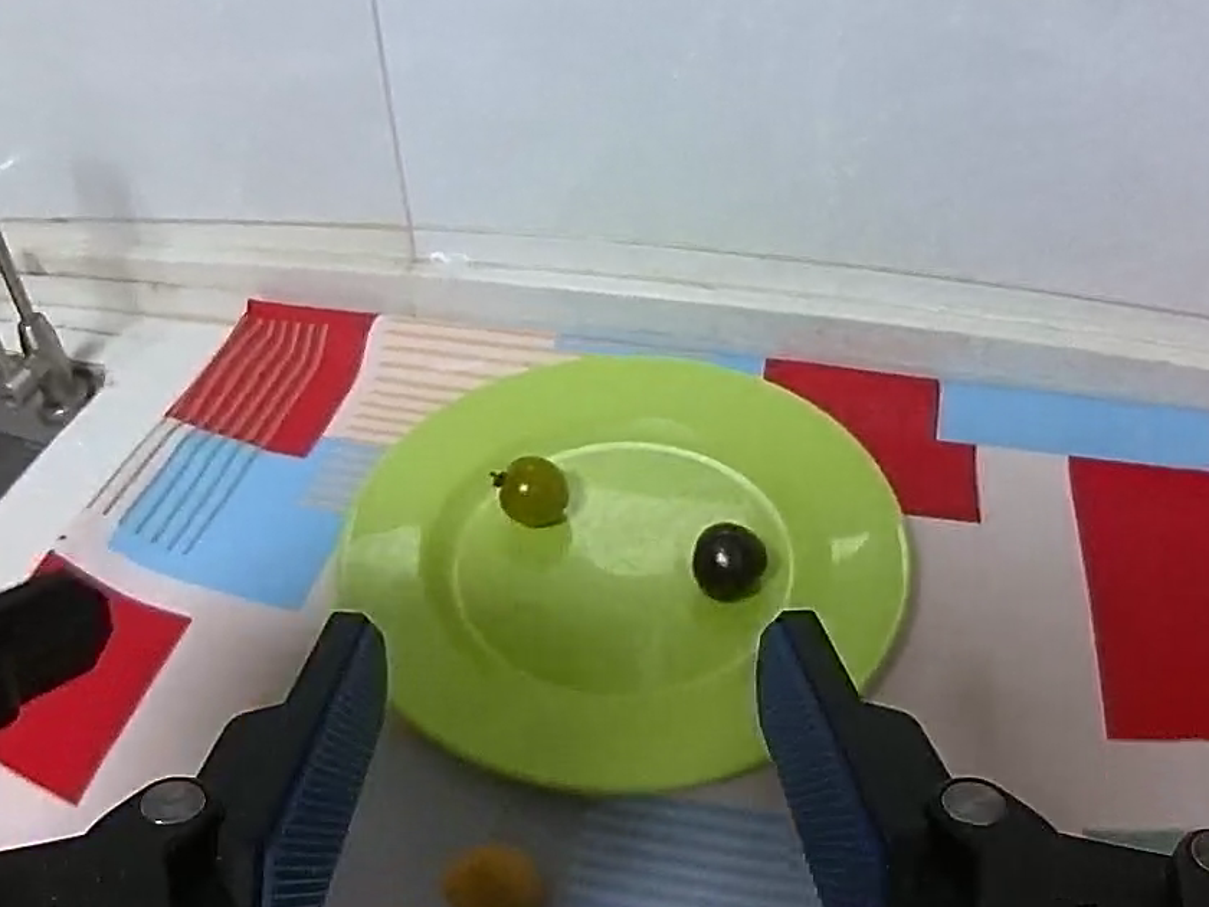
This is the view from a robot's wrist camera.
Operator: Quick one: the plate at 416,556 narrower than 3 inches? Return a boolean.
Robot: false
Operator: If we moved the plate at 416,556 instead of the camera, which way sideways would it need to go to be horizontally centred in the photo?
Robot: right
